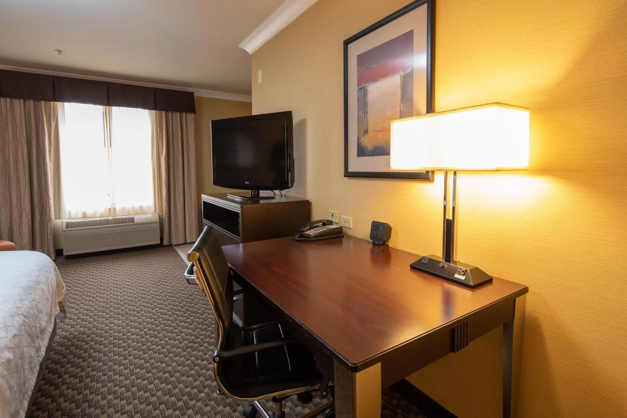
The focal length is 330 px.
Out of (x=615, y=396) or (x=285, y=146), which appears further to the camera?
(x=285, y=146)

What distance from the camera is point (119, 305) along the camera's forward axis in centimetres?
287

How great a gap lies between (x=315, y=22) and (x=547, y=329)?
2212mm

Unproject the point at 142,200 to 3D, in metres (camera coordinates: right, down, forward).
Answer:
(-2.54, -0.12, 4.82)

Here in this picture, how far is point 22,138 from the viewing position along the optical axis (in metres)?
3.94

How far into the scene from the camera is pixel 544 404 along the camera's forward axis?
1.18m

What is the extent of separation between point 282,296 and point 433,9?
1380 millimetres

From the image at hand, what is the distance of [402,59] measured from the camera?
1.61 metres

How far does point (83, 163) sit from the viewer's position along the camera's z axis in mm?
4363

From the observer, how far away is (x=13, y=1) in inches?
93.7

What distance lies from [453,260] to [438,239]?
0.21 metres

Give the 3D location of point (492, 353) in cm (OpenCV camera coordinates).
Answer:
(73, 59, 132)

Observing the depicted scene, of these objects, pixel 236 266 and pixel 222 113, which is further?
pixel 222 113

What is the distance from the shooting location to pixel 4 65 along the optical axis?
12.5ft

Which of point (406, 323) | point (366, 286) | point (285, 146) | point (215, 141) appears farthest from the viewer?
point (215, 141)

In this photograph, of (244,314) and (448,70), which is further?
(244,314)

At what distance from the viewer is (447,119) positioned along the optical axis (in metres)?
1.09

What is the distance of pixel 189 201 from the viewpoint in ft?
16.8

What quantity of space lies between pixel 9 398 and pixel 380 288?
4.40 feet

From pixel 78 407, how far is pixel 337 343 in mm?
1624

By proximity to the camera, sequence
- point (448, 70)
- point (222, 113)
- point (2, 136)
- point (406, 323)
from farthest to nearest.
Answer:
point (222, 113) > point (2, 136) > point (448, 70) > point (406, 323)

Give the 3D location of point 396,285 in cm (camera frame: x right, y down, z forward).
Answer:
(30, 28, 118)

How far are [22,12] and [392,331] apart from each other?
11.6 feet
